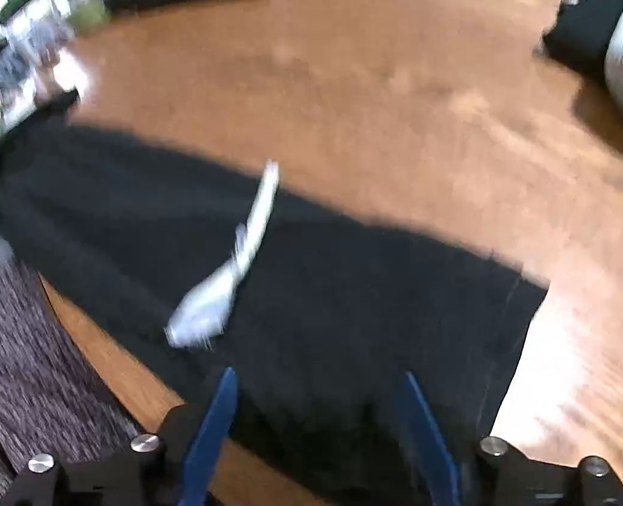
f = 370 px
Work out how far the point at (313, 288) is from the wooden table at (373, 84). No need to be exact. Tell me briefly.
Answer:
About 7 inches.
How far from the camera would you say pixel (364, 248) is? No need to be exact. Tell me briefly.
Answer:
8 inches, roughly.
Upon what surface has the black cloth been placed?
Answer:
A brown wooden tabletop
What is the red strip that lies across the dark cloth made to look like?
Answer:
The strip lying across the cloth is white rather than red, and it resembles a twisted scrap of fabric or paper.
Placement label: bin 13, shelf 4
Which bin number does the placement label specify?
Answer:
Bin 13
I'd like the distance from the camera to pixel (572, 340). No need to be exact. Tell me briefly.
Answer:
It's roughly 6 inches from the lens.
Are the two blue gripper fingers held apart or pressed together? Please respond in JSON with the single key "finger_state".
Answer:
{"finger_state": "apart"}
